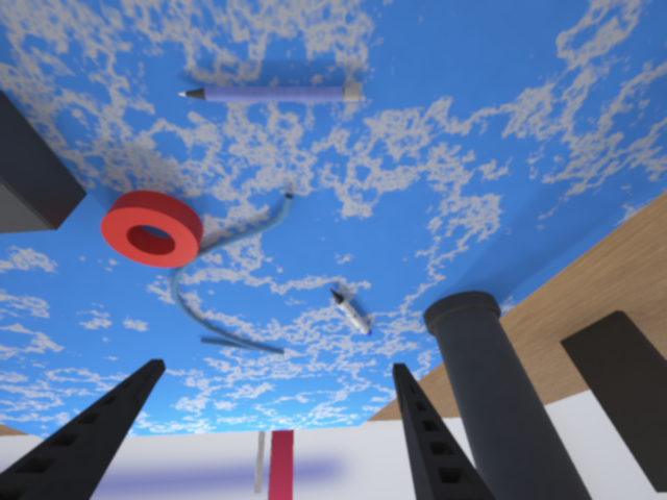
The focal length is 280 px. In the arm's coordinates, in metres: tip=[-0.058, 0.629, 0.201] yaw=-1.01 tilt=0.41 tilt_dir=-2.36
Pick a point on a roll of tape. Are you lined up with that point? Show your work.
Roll of tape: pixel (158, 216)
Where the gripper would land: (287, 198)
Offset right in the picture ≈ -0.086 m
Offset up in the picture ≈ 0.000 m
Picture right, in the arm's axes = (cos(yaw), sin(yaw)) = (cos(-1.01), sin(-1.01)) = (0.532, -0.847)
Picture up, in the arm's axes = (-sin(yaw), cos(yaw)) = (0.847, 0.532)
Move = offset right × picture right + offset up × picture up = -0.086 × (0.532, -0.847) + 0.000 × (0.847, 0.532) = (-0.046, 0.073) m
Target = tip + move = (-0.058, 0.629) + (-0.046, 0.073) = (-0.104, 0.702) m
Distance to move = √((-0.046)² + 0.073²) = 0.086 m
Lined up (within 0.02 m)? 0.086 ≥ 0.02, so no
